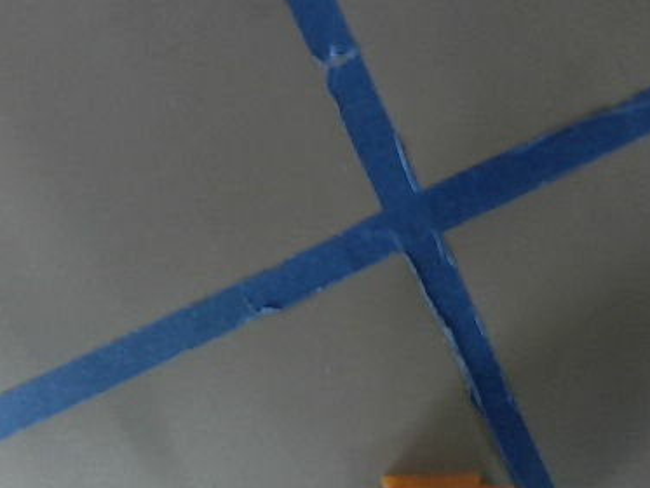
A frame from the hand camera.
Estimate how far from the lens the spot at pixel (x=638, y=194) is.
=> 7.4 inches
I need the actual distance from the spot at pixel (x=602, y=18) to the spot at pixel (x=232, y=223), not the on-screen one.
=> 3.7 inches
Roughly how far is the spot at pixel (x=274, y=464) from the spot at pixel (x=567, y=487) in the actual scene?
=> 2.9 inches
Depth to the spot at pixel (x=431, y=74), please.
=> 7.2 inches
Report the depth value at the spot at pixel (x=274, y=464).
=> 7.6 inches
